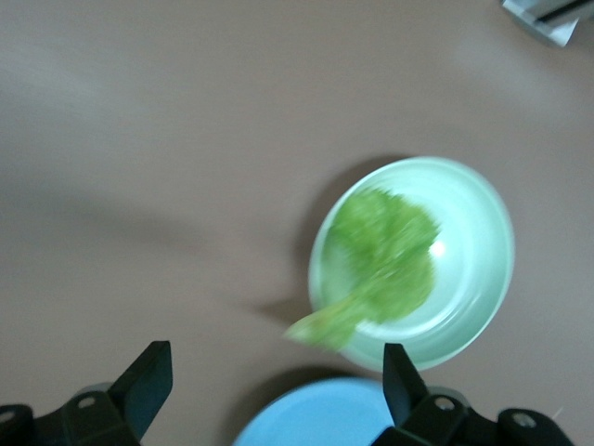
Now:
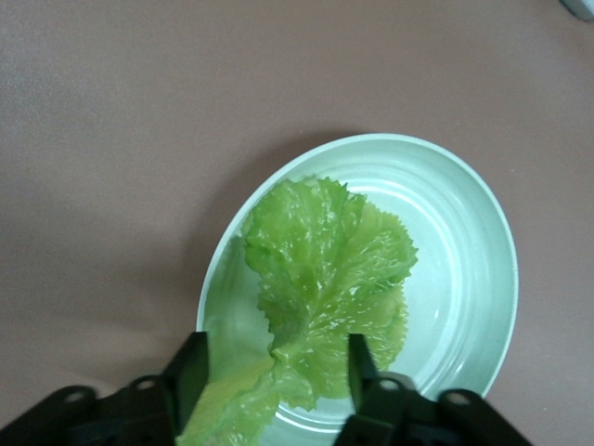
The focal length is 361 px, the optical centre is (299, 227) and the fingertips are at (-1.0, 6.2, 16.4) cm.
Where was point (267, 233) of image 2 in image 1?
[344, 225]
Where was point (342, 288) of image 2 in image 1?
[391, 253]
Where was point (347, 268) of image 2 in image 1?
[392, 241]
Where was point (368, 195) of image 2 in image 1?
[403, 195]
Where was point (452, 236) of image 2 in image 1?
[462, 216]
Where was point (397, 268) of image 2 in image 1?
[424, 240]
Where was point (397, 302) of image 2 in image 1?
[426, 261]
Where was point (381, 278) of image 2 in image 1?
[414, 246]
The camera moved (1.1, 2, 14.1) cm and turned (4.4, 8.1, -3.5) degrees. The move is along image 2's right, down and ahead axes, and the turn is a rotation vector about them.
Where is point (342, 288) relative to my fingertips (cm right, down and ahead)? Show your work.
In image 1: (391, 253)
Lens distortion: small
Corrected for the turn = (391, 253) rotated by (-4.4, -8.1, 3.5) degrees = (336, 284)
Parallax in x = 336 − 342 = -6 px, too small to triangulate
Depth ≈ 17.0 cm
Right of the camera = (x − centre x) × depth ÷ focal length = (342 − 299) × 17.0 ÷ 361 = 2.0 cm
Down from the camera = (y − centre y) × depth ÷ focal length = (288 − 227) × 17.0 ÷ 361 = 2.9 cm
Offset = (right, down, depth) − fingertips = (2.0, 2.9, 17.0) − (-1.0, 6.2, 16.4) = (3.0, -3.3, 0.6) cm
Is that point where the fingertips would close? no
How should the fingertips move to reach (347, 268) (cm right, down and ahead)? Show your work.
In image 1: (392, 241)
Lens distortion: small
Corrected for the turn = (392, 241) rotated by (-4.4, -8.1, 3.5) degrees = (338, 272)
Parallax in x = 338 − 347 = -9 px, too small to triangulate
Depth ≈ 17.2 cm
Right of the camera = (x − centre x) × depth ÷ focal length = (347 − 299) × 17.2 ÷ 361 = 2.3 cm
Down from the camera = (y − centre y) × depth ÷ focal length = (268 − 227) × 17.2 ÷ 361 = 2.0 cm
Offset = (right, down, depth) − fingertips = (2.3, 2.0, 17.2) − (-1.0, 6.2, 16.4) = (3.3, -4.2, 0.8) cm
Is that point where the fingertips would close? no
